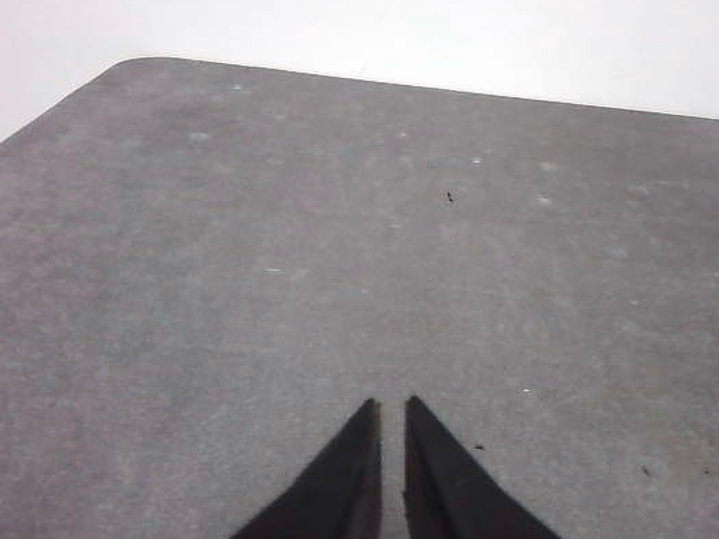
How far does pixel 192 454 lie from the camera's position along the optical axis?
10.25 inches

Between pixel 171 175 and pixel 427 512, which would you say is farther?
pixel 171 175

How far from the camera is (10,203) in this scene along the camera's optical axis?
420 millimetres

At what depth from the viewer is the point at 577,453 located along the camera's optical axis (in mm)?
274

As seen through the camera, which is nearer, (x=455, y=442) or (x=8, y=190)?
(x=455, y=442)

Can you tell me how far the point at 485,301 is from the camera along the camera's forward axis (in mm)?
367

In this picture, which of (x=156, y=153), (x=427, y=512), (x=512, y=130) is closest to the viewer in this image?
(x=427, y=512)

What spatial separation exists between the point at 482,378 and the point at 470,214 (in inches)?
6.99

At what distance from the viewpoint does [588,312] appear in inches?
14.36

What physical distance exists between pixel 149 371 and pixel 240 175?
0.713 feet

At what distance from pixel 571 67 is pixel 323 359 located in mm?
511

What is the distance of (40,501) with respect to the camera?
238mm

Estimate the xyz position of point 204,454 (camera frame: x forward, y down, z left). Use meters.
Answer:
(0.261, 0.076, 0.063)

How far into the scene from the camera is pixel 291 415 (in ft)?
0.93

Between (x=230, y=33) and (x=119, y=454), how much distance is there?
1.750 feet

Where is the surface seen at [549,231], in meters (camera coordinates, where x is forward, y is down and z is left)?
(0.445, -0.027, -0.138)

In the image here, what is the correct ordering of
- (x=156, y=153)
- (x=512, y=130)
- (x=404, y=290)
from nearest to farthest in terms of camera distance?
(x=404, y=290) < (x=156, y=153) < (x=512, y=130)

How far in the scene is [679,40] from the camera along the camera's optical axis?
648 millimetres

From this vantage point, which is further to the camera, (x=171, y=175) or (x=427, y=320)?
(x=171, y=175)

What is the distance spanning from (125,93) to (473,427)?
0.49m

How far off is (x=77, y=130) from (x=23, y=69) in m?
0.25

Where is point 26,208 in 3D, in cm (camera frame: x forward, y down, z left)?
(41.5, -3.9, 21.3)

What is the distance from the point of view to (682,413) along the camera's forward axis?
299 millimetres
